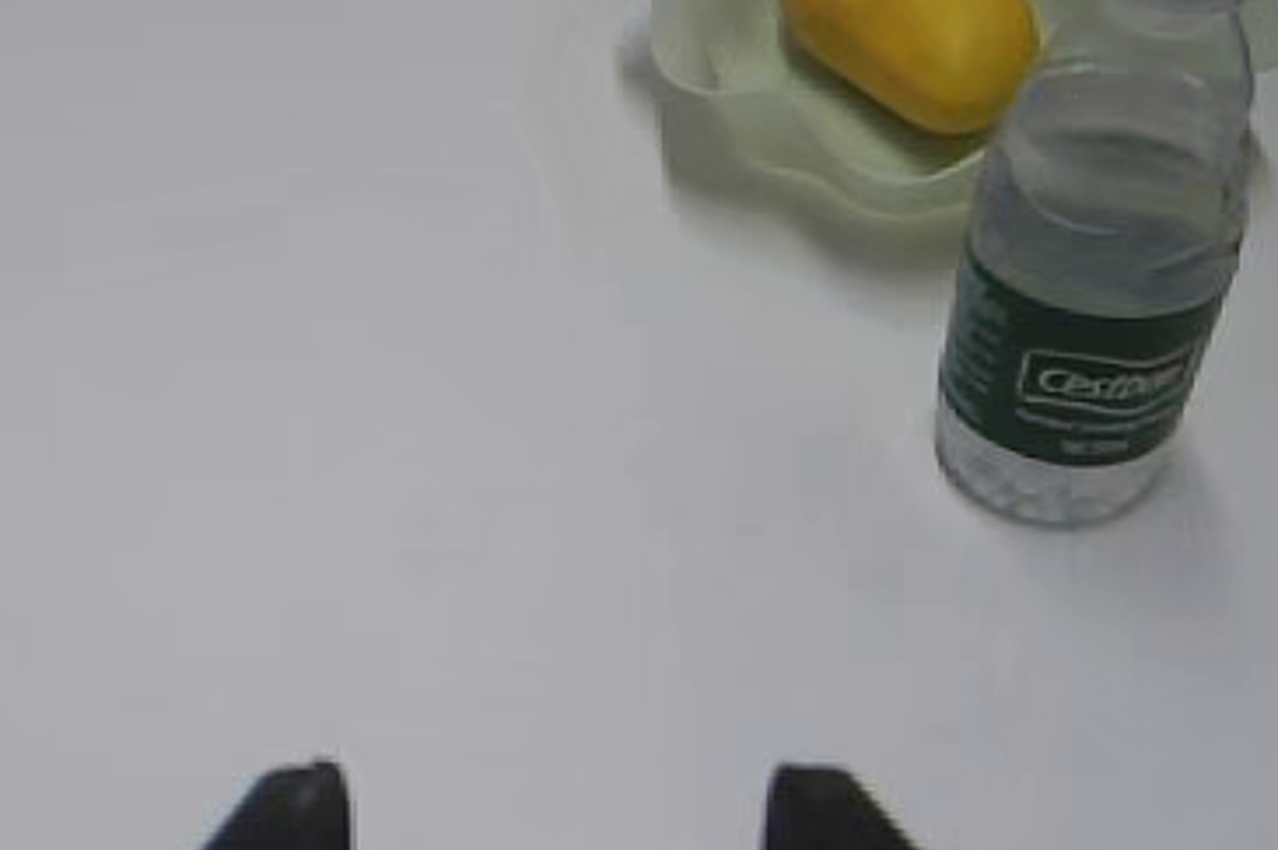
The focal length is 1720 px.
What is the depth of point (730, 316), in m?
0.515
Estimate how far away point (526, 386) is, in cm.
49.5
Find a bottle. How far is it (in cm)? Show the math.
Location: (1108, 229)
Endpoints: (986, 165), (1243, 220)
Size in pixels = √((1243 − 986)² + (220 − 165)²) = 263 px
Physical size ≈ 5.8 cm
Distance = focal length × physical size / size in pixels = 1720 × 5.8 / 263 = 37.9 cm
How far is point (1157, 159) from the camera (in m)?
0.377
